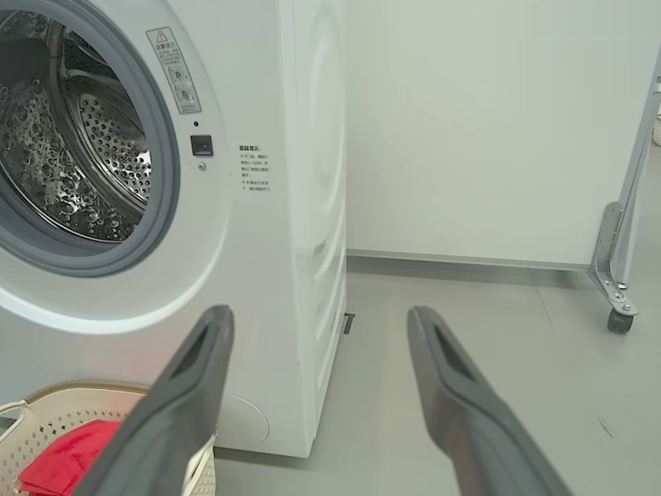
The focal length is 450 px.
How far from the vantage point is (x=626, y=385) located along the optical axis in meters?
0.780

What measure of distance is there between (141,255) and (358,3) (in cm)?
69.7

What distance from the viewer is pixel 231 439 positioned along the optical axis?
59.7 cm

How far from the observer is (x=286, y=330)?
1.673 ft

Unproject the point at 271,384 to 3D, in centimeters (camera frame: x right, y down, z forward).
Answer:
(-7.8, 17.1, 54.5)

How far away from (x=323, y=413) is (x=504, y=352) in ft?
1.281

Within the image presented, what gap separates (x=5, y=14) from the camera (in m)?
0.471

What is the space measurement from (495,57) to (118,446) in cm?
101.5

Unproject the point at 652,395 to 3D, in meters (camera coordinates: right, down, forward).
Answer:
(0.547, 0.249, 0.753)

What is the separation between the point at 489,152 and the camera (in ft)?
3.279

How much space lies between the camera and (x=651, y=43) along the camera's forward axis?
2.887 feet

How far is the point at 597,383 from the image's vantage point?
0.785m

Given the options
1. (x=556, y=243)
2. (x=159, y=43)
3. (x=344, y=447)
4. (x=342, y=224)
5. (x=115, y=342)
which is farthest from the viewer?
(x=556, y=243)

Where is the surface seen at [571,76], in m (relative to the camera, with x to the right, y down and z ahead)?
(0.457, -0.325, 0.923)

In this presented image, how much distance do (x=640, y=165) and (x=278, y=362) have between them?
2.860 ft

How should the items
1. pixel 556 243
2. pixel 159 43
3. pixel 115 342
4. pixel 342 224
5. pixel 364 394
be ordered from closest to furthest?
pixel 159 43 < pixel 115 342 < pixel 364 394 < pixel 342 224 < pixel 556 243

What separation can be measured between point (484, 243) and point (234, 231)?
0.764 meters

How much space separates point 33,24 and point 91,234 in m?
0.267

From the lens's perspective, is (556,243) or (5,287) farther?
(556,243)

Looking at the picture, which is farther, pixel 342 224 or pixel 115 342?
pixel 342 224

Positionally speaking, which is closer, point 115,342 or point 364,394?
point 115,342

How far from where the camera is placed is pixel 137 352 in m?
0.552

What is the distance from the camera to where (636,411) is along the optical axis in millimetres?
721
